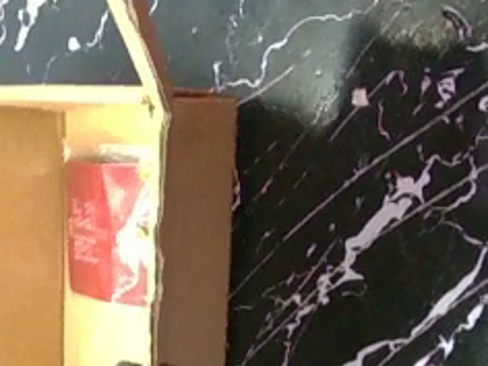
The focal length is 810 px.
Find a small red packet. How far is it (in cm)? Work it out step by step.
Position in the image: (108, 191)
Endpoints: (110, 158), (110, 300)
Span in the image = 300 − 158 = 142 px
True span ≈ 5.8 cm
Depth = focal length × true span / span in the image = 810 × 5.8 / 142 = 33.1 cm
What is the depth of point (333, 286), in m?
0.29
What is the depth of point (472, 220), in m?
0.26
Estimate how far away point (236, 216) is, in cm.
31.6
